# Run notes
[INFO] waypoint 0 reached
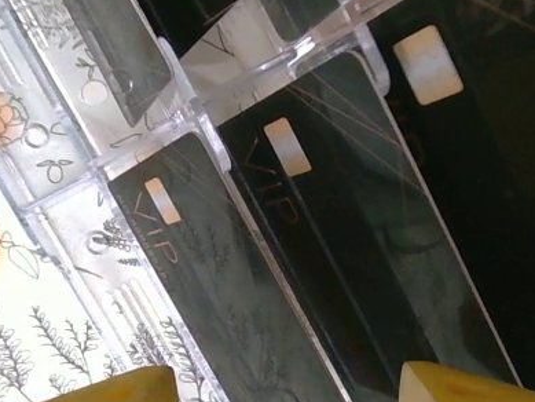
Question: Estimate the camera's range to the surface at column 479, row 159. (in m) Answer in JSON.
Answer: {"result_m": 0.083}

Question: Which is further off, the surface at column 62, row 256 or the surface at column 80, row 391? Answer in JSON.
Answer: {"result": "surface at column 62, row 256"}

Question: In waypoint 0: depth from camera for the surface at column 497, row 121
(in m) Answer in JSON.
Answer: {"result_m": 0.080}

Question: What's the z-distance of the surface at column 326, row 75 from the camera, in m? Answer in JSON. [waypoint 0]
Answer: {"result_m": 0.092}

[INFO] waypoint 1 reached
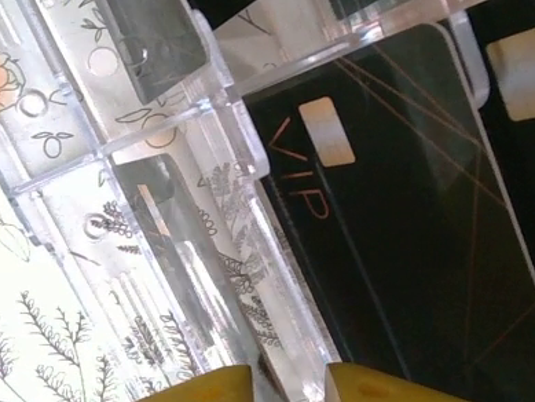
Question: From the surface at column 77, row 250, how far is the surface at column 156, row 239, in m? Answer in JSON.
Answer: {"result_m": 0.022}

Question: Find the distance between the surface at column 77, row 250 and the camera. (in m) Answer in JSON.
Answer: {"result_m": 0.151}

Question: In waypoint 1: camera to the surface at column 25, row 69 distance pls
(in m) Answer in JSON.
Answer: {"result_m": 0.142}

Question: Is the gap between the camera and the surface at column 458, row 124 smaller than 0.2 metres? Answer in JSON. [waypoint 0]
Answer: {"result": true}

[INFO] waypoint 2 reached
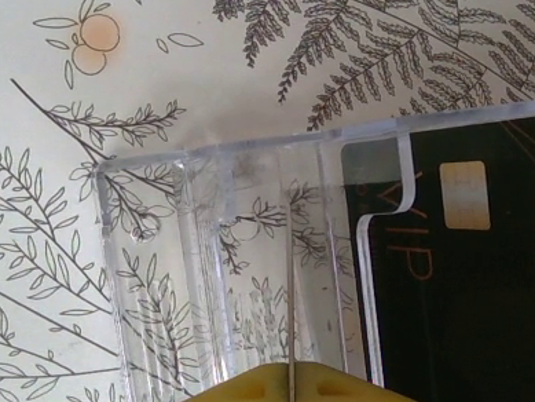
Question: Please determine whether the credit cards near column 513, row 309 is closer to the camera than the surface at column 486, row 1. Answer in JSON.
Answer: {"result": true}

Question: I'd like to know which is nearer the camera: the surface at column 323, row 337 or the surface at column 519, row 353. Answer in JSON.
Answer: {"result": "surface at column 519, row 353"}

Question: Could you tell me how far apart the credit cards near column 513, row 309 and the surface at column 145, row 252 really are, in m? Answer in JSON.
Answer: {"result_m": 0.097}

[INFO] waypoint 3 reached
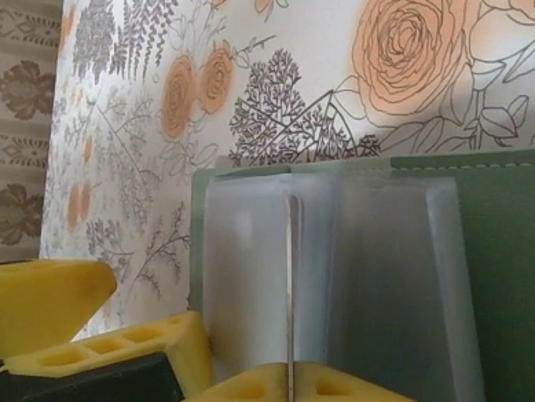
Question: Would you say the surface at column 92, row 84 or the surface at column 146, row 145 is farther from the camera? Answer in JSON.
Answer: {"result": "surface at column 92, row 84"}

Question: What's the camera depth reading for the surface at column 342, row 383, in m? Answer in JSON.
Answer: {"result_m": 0.082}

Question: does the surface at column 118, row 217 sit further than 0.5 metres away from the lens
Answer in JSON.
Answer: {"result": false}

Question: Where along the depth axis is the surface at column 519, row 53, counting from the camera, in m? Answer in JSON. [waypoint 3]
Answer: {"result_m": 0.098}

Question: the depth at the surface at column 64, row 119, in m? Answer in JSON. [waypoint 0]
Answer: {"result_m": 0.162}

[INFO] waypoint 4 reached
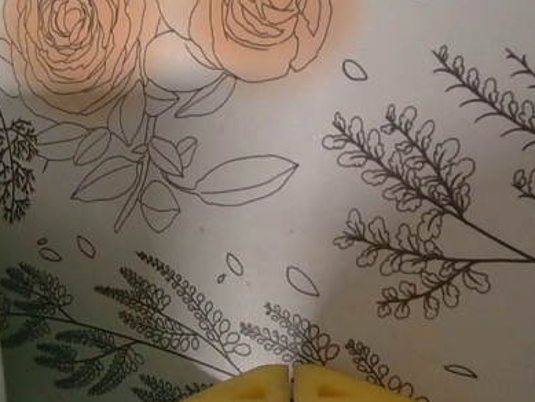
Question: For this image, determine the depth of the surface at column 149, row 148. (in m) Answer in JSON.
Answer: {"result_m": 0.104}

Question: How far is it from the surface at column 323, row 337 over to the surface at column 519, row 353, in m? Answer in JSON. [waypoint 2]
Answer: {"result_m": 0.076}

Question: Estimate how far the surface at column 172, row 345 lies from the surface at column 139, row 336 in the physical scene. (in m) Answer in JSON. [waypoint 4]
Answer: {"result_m": 0.008}

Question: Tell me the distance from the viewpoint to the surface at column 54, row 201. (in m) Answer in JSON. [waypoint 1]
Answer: {"result_m": 0.148}

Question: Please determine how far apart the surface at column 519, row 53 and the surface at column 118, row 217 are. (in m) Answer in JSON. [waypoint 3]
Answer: {"result_m": 0.258}

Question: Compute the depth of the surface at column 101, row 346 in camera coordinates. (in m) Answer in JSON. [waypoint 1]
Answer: {"result_m": 0.156}

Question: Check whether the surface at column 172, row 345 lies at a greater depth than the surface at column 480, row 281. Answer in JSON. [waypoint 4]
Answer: {"result": true}

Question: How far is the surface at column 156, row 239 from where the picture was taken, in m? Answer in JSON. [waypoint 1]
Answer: {"result_m": 0.153}

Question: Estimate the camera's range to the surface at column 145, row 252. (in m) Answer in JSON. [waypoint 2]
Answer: {"result_m": 0.147}

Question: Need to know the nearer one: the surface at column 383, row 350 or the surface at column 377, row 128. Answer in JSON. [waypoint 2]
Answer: {"result": "surface at column 383, row 350"}

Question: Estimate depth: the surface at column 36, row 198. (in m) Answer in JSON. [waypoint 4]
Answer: {"result_m": 0.117}

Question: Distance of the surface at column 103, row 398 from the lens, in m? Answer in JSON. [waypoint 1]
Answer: {"result_m": 0.158}

